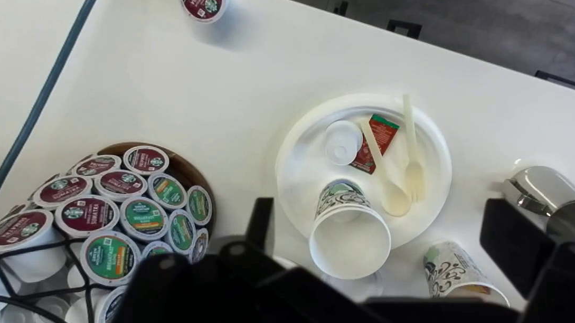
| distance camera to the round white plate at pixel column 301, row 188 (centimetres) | 51.7 |
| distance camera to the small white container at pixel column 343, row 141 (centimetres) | 47.5 |
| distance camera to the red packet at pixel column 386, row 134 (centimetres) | 47.8 |
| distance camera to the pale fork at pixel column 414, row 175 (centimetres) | 49.4 |
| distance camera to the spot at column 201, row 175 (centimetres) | 52.3 |
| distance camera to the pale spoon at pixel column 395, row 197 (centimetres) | 50.8 |
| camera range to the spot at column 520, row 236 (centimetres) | 12.9 |
